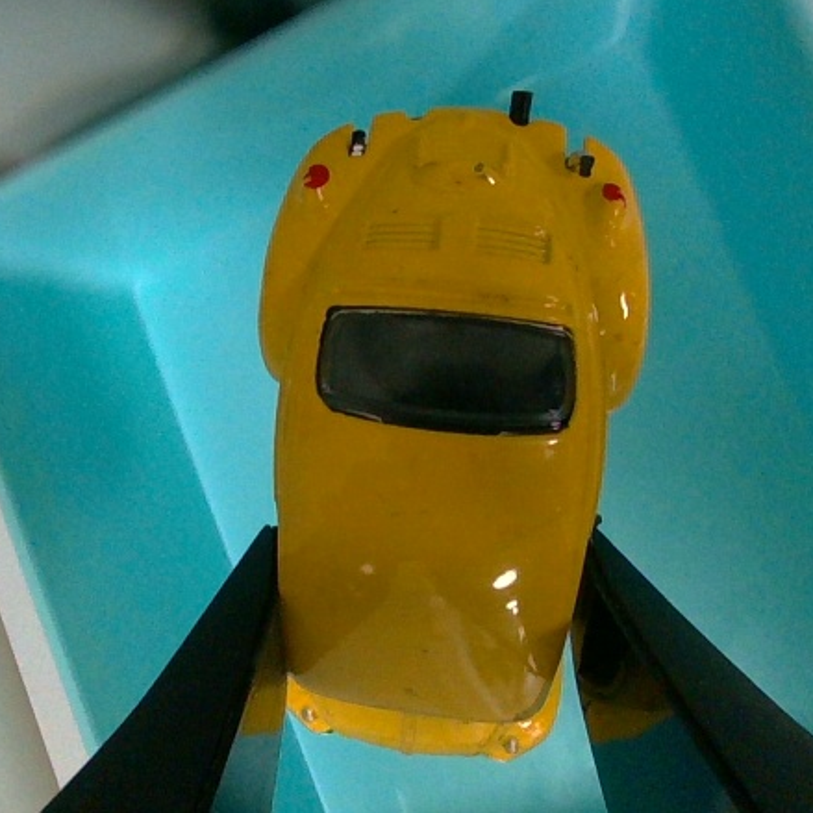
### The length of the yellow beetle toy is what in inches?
3.0 inches

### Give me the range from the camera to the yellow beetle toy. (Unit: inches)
2.9 inches

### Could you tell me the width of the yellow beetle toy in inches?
1.3 inches

